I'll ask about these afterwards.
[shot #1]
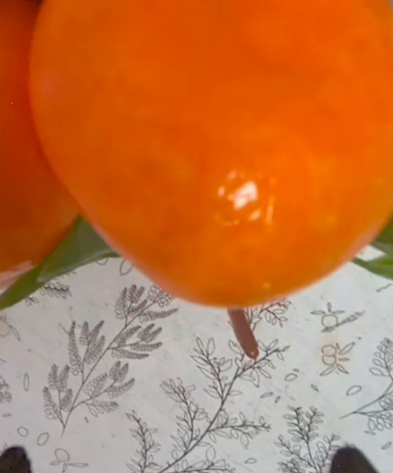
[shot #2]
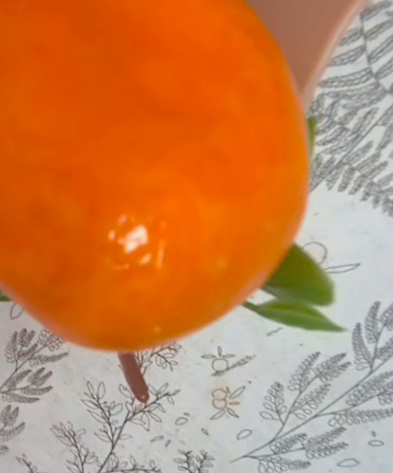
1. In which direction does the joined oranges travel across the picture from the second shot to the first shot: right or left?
right
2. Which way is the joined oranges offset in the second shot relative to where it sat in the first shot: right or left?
left
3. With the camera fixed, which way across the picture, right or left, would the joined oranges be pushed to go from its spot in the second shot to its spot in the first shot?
right
